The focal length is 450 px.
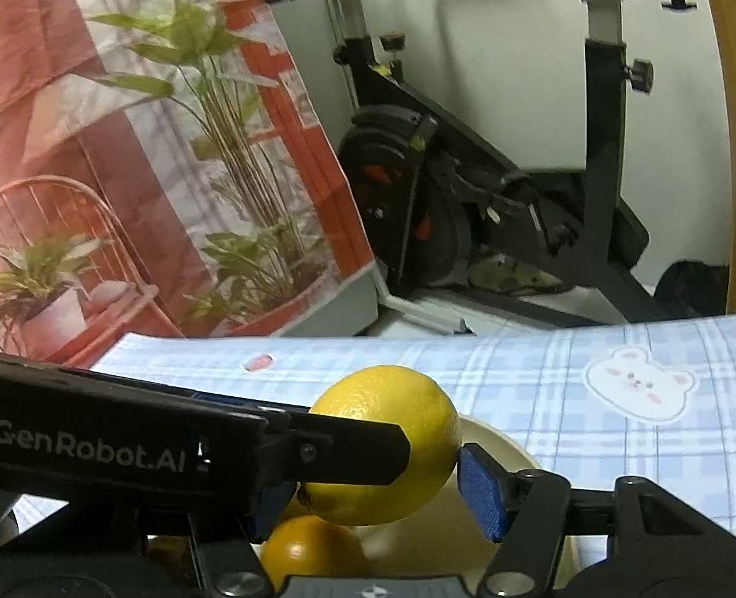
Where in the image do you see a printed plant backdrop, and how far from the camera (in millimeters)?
(101, 179), 744 millimeters

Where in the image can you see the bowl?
(507,450)

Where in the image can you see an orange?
[310,548]

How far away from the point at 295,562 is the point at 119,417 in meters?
0.114

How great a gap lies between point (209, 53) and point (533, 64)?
71.2 centimetres

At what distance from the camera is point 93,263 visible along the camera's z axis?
767mm

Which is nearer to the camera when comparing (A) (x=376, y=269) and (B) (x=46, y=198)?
(B) (x=46, y=198)

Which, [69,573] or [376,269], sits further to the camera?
[376,269]

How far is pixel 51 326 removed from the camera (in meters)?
0.729

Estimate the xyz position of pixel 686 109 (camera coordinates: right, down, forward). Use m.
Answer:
(0.634, -0.398, 0.702)

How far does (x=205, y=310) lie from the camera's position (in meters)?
0.928

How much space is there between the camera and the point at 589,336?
0.262m

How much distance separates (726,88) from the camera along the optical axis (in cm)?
23.1

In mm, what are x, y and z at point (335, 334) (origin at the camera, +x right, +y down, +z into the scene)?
(-81, 88, 1143)

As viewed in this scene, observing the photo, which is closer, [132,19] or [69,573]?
[69,573]

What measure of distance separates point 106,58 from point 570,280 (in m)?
1.008

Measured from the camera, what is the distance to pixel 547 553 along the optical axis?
60 millimetres

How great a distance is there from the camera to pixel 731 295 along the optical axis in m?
0.312

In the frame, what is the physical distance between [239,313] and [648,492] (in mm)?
958

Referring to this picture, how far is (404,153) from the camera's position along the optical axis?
0.977 m
